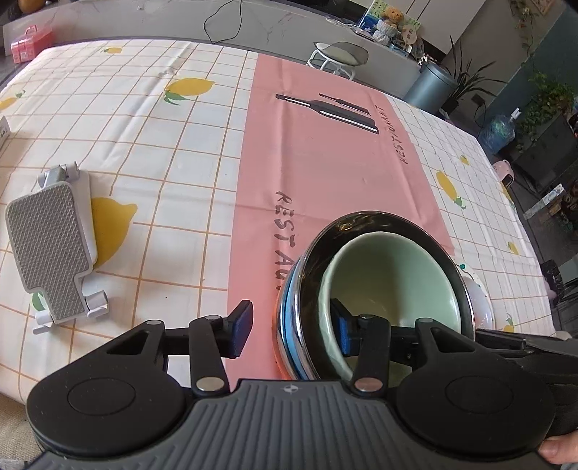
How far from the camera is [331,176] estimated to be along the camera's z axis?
0.305 m

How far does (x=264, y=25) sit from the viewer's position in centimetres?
117.5

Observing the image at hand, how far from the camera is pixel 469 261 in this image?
32.9 cm

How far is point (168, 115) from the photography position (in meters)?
0.272

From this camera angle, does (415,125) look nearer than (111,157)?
No

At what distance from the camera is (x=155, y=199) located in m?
0.217

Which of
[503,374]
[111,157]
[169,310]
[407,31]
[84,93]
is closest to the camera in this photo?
[503,374]

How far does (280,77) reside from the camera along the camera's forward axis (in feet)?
1.294

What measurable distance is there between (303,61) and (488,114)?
6.258 feet

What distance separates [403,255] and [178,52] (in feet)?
1.547

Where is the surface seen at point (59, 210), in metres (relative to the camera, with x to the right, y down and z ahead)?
(-0.153, -0.021, 0.130)

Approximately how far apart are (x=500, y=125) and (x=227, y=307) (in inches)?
110.93

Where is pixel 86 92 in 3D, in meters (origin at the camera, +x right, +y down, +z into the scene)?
(-0.283, -0.208, 0.251)

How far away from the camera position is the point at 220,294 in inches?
7.83

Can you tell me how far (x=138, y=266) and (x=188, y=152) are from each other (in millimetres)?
132

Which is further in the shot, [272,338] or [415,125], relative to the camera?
[415,125]

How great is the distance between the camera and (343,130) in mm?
368
